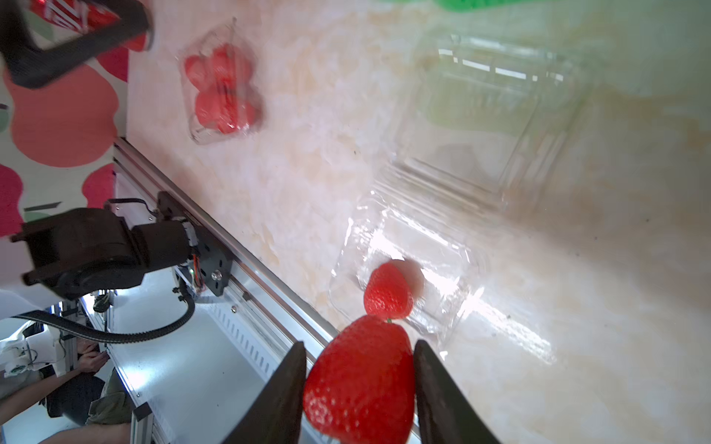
what is distance between the surface at x=375, y=222 and the surface at x=391, y=98
(Unit: millimeters) Just the number. -> 97
What's the depth of the surface at x=581, y=336 in this frame? (Unit: millimeters) Just the number. -> 156
Less than 380 mm between the lens and the surface at x=495, y=168? -> Yep.
Let me know the depth of the surface at x=391, y=98. (Unit: millimeters) Just the number. -> 204
Let me know the depth of the surface at x=531, y=305. (Unit: millimeters) Just the number. -> 168
